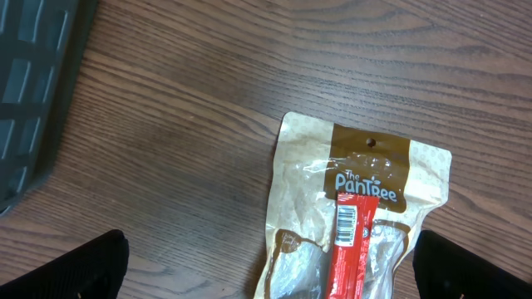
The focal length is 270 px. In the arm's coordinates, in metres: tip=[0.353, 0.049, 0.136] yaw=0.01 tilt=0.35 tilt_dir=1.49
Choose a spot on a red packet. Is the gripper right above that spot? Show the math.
Red packet: pixel (355, 206)
Spot straight below the gripper: (260, 170)
Error right in the image ≈ 0.075 m
Error up in the image ≈ -0.023 m
Image right, in the arm's axes = (cos(yaw), sin(yaw)) = (cos(0.01), sin(0.01)) = (1.000, 0.010)
Image up, in the arm's axes = (-sin(yaw), cos(yaw)) = (-0.010, 1.000)
Move = error right × image right + error up × image up = 0.075 × (1.000, 0.010) + (-0.023) × (-0.010, 1.000) = (0.075, -0.022) m
Target = tip + move = (0.353, 0.049) + (0.075, -0.022) = (0.428, 0.027) m
Length of the move = √(0.075² + (-0.022)²) = 0.078 m
Lined up (within 0.02 m)? 0.078 ≥ 0.02, so no
